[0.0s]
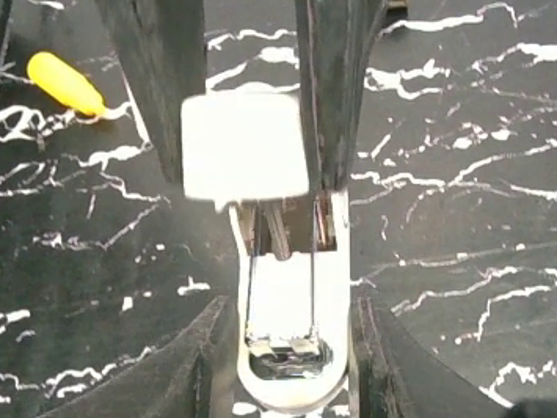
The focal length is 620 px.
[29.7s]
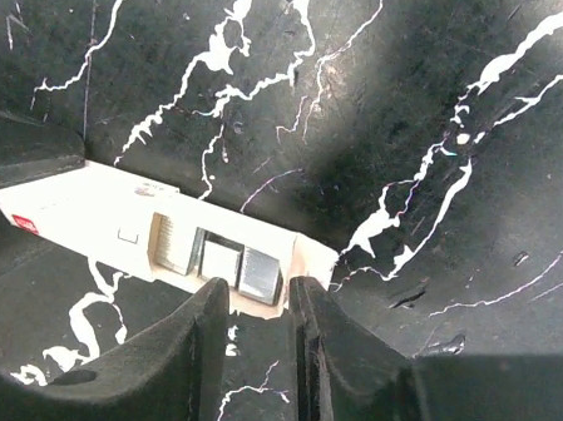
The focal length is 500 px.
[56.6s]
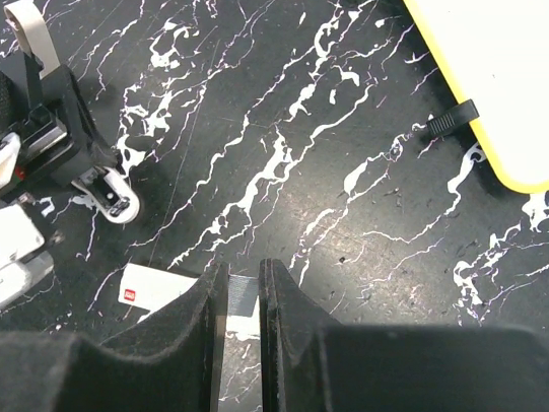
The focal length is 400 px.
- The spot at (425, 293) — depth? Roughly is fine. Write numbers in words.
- twenty-eight centimetres
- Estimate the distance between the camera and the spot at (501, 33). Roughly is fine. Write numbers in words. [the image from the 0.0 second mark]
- thirty-seven centimetres
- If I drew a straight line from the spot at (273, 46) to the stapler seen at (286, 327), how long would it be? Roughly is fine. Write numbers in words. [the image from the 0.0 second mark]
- twenty-nine centimetres
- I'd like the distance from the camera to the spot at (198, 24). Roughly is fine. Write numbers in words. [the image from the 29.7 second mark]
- fourteen centimetres
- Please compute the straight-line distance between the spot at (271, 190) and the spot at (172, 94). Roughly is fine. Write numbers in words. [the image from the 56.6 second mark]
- eleven centimetres
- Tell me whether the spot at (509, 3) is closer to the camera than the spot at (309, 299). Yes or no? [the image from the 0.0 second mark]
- no
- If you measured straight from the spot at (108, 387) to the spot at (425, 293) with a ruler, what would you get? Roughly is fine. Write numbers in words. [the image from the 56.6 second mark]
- twenty-eight centimetres
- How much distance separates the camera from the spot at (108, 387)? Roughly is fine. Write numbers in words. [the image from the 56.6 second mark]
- three centimetres
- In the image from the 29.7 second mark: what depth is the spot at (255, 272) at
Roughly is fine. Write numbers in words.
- fifteen centimetres
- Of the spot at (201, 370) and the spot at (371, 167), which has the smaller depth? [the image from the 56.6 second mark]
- the spot at (201, 370)
